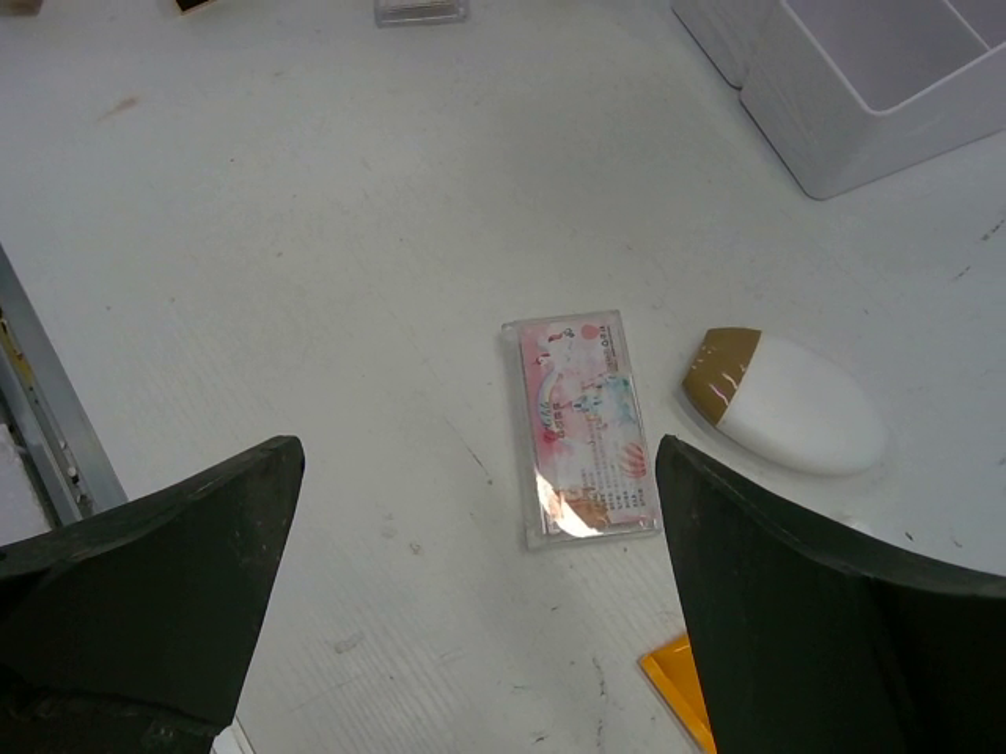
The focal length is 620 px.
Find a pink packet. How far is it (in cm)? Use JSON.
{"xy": [591, 486], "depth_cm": 29.1}
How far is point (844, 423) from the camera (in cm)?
29.0
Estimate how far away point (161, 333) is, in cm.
34.7
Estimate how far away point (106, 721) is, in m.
0.079
